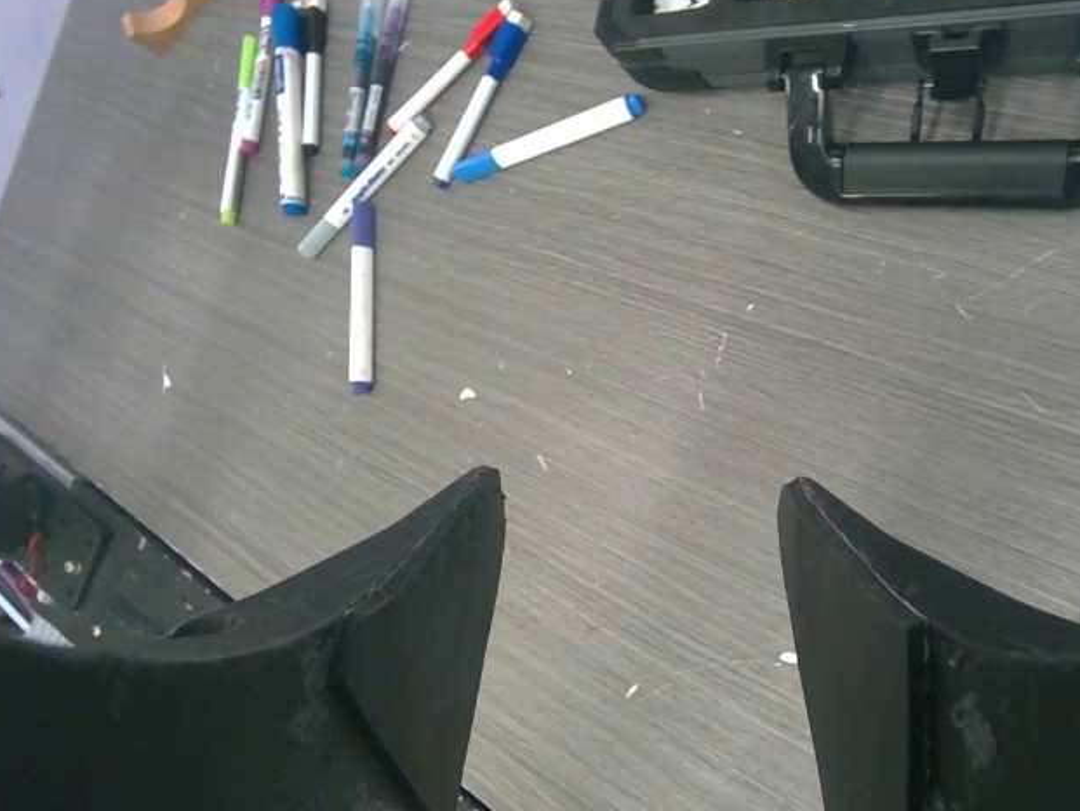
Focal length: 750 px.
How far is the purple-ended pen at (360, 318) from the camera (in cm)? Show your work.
Real size: about 12.3 cm
Edges: (360, 394), (362, 201)
Apparent size = sqrt((362 - 360)^2 + (394 - 201)^2) = 193 px
Depth = focal length * real size / apparent size = 750 * 12.3 / 193 = 47.8 cm
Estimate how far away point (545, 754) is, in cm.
38.1
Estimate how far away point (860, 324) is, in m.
0.340
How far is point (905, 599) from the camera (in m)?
0.084
